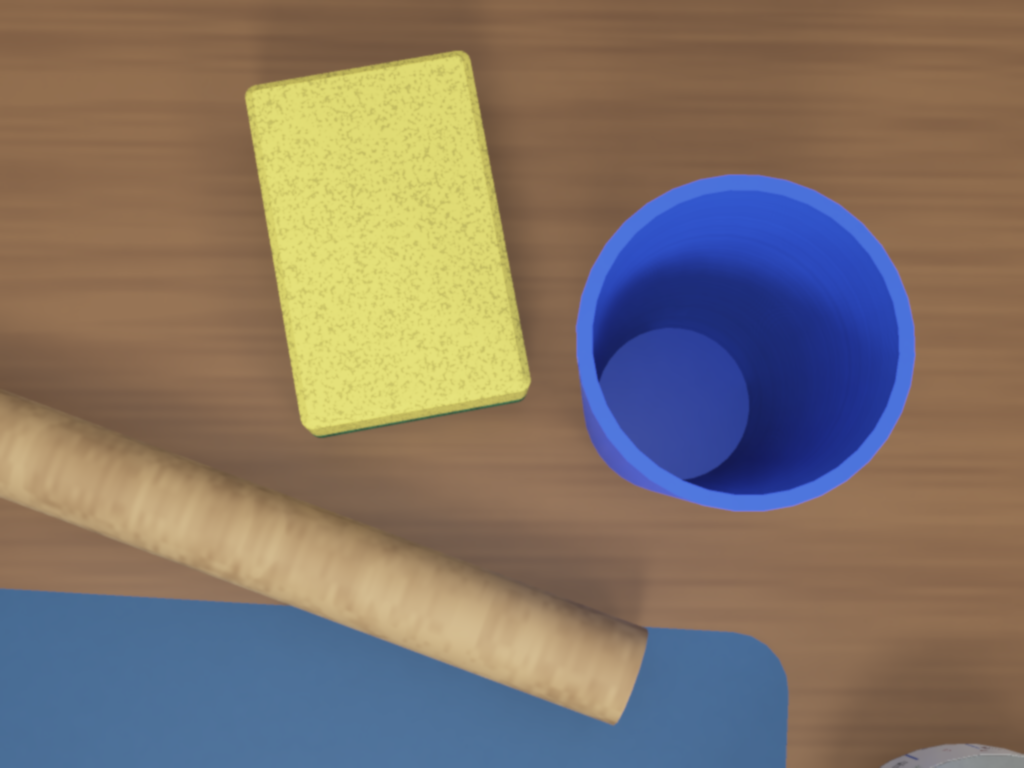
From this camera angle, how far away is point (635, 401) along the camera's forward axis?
417mm

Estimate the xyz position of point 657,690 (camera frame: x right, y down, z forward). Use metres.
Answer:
(0.037, 0.078, 0.412)

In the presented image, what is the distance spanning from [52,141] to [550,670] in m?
0.189

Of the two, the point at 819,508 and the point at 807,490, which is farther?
the point at 819,508

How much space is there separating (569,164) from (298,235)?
78 millimetres

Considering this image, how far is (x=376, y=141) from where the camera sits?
1.309ft

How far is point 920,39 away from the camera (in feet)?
1.428

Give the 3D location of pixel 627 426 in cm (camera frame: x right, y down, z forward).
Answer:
(3.0, 1.1, 41.6)

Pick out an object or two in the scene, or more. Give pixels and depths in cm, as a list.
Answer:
- sponge (387,244): 39.6 cm

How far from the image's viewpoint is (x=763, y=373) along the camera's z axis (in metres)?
0.402

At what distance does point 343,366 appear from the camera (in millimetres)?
392

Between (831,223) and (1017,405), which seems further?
(1017,405)

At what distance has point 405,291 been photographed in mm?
395

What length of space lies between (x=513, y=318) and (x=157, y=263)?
9.8cm

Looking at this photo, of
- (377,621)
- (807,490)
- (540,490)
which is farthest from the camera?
(540,490)

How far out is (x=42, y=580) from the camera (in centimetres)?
41.1

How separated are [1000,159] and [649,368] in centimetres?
11.1

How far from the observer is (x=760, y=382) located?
1.331 ft
